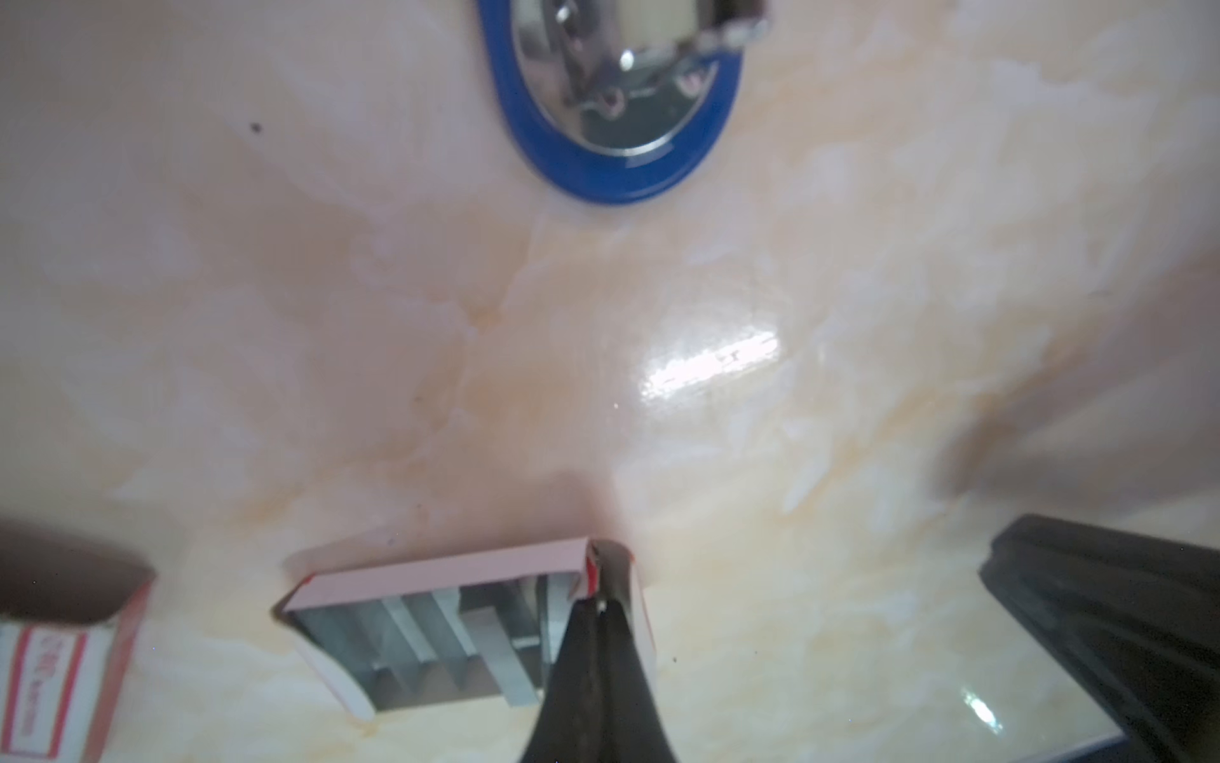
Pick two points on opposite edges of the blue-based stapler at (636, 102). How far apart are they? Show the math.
True span ≈ 3.5 cm
Edge pixels: (499, 102), (734, 102)
Span in the image = 734 − 499 = 235 px
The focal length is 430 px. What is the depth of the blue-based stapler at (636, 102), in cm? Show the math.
Distance from the camera = focal length × true span ÷ span in the image = 430 × 3.5 ÷ 235 = 6.4 cm
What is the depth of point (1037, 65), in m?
0.074
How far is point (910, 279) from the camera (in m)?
0.087
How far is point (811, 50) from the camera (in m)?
0.068
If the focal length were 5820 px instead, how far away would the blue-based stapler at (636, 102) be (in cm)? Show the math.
Distance from the camera = focal length × true span ÷ span in the image = 5820 × 3.5 ÷ 235 = 86.7 cm
